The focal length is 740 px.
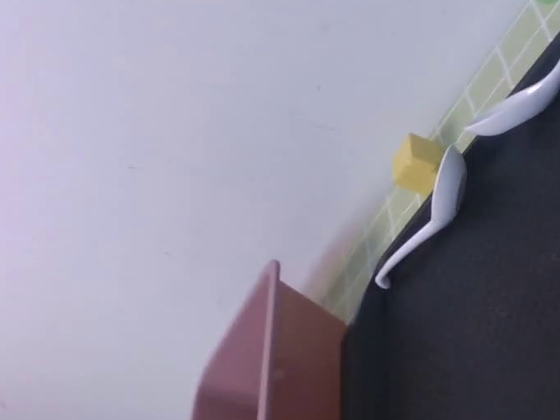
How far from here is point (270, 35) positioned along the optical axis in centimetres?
63.7

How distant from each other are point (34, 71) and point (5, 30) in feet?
0.133

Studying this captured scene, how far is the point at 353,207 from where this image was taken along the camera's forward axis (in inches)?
29.95

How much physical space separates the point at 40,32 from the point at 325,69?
23.9 centimetres

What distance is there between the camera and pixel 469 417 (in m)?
0.446

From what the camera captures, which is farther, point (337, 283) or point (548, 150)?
point (337, 283)

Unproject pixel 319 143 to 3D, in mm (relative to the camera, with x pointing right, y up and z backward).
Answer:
(37, 63, -712)

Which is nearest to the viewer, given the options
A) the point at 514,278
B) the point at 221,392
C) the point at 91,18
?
the point at 514,278

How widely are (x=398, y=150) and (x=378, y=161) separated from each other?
73 millimetres

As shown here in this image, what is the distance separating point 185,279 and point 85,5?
32.8 centimetres

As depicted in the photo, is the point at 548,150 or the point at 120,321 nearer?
the point at 548,150

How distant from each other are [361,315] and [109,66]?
1.000 ft

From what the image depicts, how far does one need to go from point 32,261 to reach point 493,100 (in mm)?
517

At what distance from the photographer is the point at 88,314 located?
0.883 metres

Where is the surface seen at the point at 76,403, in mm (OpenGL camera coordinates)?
(-259, -248, -1002)

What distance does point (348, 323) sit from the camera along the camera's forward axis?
2.328 ft

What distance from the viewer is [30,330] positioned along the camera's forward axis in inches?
35.70

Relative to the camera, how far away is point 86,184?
755mm

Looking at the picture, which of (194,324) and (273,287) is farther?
(194,324)

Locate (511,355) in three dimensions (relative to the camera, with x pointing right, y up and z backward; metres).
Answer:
(0.134, -0.084, -0.422)

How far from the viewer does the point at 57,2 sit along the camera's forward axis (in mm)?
629

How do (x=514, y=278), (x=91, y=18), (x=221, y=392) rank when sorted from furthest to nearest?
1. (x=221, y=392)
2. (x=91, y=18)
3. (x=514, y=278)

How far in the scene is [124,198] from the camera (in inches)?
30.10
